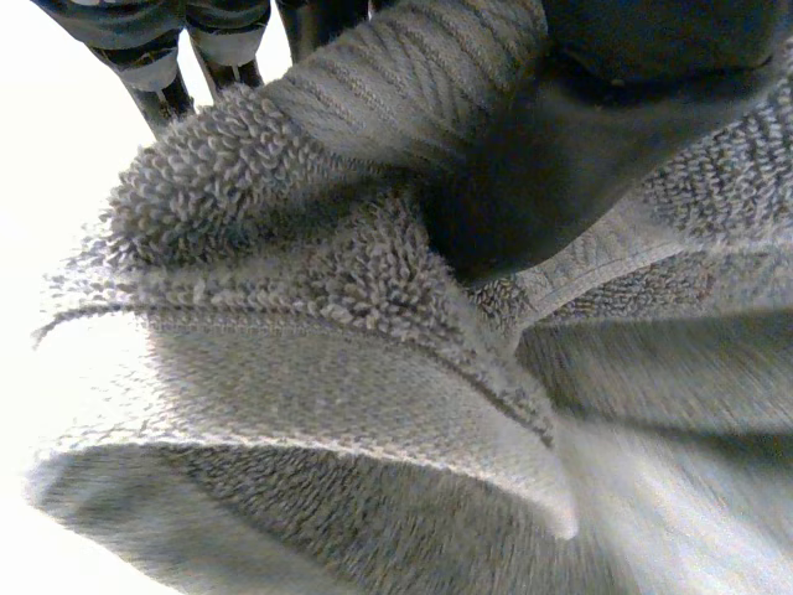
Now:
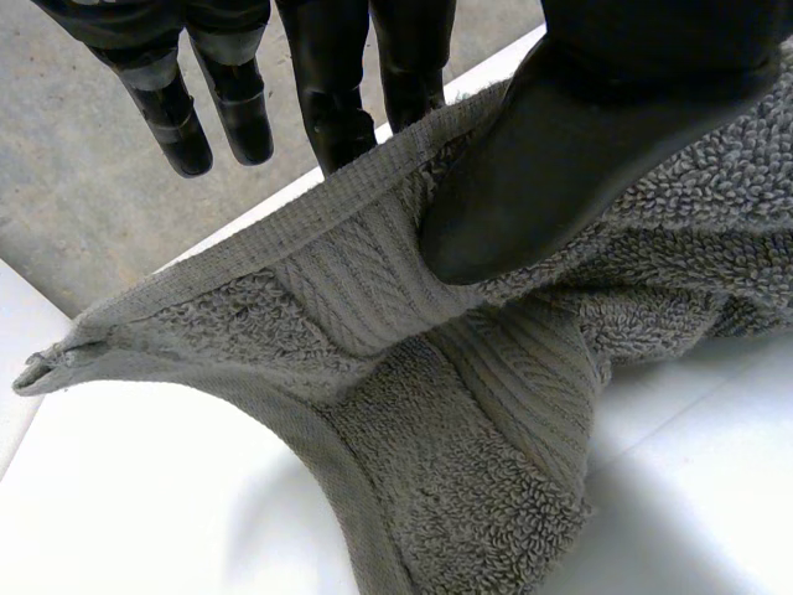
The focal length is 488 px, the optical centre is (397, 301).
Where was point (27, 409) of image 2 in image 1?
out of view
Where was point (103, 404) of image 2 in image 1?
out of view
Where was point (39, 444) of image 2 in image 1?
out of view
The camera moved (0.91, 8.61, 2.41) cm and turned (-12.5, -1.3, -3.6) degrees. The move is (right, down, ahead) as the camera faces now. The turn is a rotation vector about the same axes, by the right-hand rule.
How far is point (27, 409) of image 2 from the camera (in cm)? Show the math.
In image 1: out of view, so can't triangulate
Estimated depth ~ 43.7 cm
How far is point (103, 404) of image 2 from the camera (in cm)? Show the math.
In image 1: out of view, so can't triangulate
Estimated depth ~ 38.8 cm
